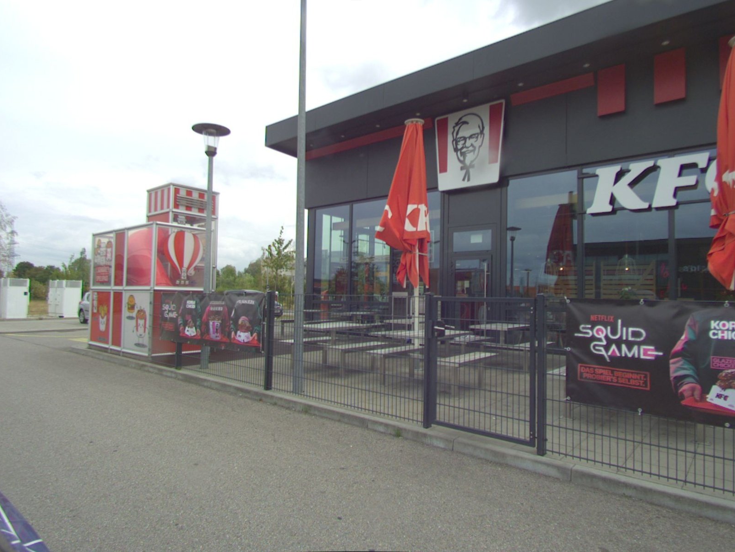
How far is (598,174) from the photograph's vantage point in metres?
9.84

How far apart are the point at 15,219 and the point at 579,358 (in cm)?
4964

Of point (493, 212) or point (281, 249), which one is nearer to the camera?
point (493, 212)

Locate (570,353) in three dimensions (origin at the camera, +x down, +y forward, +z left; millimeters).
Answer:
(1627, 9970, -4382)

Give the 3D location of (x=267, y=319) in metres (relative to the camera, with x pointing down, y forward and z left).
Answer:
(0.56, 6.04, 1.33)

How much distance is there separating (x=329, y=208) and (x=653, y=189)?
900 cm

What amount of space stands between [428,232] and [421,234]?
0.46 ft

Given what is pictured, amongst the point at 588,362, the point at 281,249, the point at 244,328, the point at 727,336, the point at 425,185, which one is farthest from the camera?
the point at 281,249

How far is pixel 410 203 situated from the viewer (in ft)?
25.3

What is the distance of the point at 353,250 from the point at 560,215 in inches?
928

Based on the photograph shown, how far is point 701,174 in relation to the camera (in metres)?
8.70

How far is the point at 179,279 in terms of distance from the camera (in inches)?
399

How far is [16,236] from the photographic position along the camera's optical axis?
1660 inches

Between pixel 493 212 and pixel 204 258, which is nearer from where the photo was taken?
pixel 204 258

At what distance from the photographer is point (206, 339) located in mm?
7017

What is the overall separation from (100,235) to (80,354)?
2.56 metres

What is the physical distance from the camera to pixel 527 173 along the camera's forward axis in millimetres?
10846

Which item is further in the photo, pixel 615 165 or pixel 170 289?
pixel 615 165

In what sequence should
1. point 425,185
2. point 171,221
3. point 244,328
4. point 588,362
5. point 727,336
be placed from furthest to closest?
point 171,221 → point 588,362 → point 425,185 → point 244,328 → point 727,336

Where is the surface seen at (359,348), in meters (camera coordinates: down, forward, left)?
(1.69, 10.95, 0.20)

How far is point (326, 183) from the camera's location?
14.9 m

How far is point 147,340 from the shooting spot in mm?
8253

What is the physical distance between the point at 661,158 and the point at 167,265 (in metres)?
10.5
